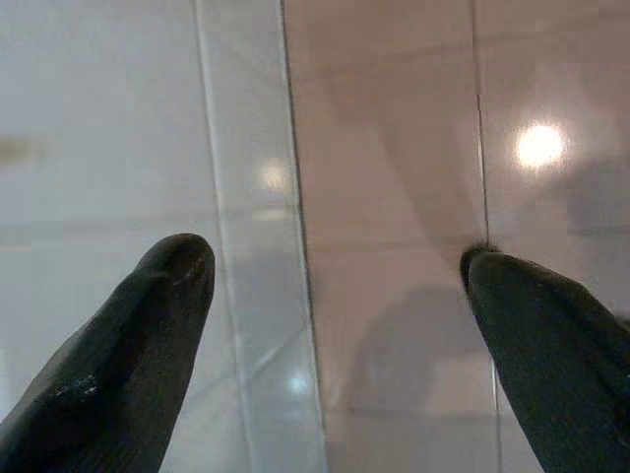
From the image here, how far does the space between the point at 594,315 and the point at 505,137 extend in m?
0.59

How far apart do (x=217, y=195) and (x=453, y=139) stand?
0.39 meters

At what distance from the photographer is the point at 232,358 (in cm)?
41.3

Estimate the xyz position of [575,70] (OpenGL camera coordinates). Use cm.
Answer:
(35.4, 22.8, -55.5)

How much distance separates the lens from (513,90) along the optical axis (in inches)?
22.79

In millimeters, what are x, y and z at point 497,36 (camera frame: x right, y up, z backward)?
(255, 285, -574)

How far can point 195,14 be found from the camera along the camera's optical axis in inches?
15.00

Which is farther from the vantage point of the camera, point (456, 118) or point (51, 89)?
point (456, 118)

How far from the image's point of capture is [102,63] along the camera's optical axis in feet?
0.87

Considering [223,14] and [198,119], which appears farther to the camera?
[223,14]

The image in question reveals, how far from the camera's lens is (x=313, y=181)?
674mm

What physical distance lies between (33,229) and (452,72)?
57.3 centimetres

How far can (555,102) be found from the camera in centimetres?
56.7

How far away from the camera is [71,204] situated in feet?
0.76

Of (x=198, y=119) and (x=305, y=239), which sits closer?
(x=198, y=119)

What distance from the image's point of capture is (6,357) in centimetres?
19.0

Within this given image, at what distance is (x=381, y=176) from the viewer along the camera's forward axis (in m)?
0.64

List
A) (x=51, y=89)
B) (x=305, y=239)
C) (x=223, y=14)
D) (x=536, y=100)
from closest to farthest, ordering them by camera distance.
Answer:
1. (x=51, y=89)
2. (x=223, y=14)
3. (x=536, y=100)
4. (x=305, y=239)

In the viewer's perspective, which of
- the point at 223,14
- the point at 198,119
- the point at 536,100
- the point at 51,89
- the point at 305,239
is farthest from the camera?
the point at 305,239

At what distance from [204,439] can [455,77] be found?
569 mm

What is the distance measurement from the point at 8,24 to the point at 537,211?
0.62 metres

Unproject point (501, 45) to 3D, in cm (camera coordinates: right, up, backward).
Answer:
(26.0, 27.2, -57.4)

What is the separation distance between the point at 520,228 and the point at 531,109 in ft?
0.56
